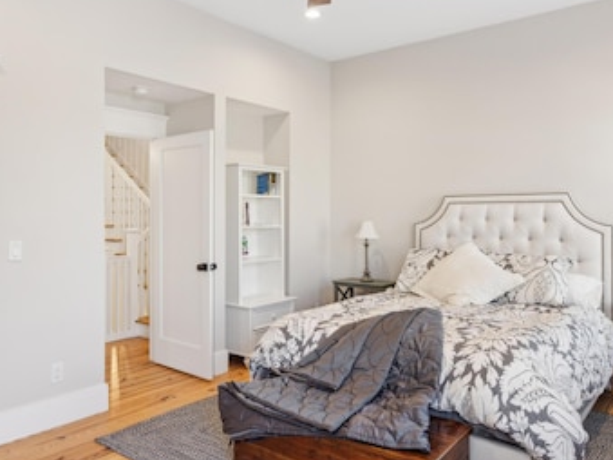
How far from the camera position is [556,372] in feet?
8.32

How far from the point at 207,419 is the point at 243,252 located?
1.67 meters

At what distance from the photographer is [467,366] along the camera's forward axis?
93.5 inches

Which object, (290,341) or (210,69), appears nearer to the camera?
(290,341)

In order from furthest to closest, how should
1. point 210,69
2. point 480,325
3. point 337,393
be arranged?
point 210,69 > point 480,325 > point 337,393

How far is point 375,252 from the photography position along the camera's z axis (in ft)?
17.2

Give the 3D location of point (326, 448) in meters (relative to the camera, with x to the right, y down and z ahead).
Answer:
(0.09, 0.96, 2.28)

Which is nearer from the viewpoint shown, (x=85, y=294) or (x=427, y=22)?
(x=85, y=294)

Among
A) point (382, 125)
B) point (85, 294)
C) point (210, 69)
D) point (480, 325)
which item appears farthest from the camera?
point (382, 125)

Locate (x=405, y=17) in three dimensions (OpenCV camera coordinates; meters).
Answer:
(0.83, -1.77, 4.24)

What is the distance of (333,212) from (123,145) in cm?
306

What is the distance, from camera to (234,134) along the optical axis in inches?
198

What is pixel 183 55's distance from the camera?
13.2 feet

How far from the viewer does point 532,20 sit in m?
4.21

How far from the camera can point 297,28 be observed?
4.50 meters

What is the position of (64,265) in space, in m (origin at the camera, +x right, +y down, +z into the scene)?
(-1.57, 0.23, 3.36)

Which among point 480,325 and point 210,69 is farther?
point 210,69

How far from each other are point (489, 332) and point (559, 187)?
197 cm

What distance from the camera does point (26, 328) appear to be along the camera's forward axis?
3.18 meters

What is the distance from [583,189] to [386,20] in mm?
2109

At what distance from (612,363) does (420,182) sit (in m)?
2.22

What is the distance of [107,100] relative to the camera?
4.43 m

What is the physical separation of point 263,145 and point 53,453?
336 centimetres
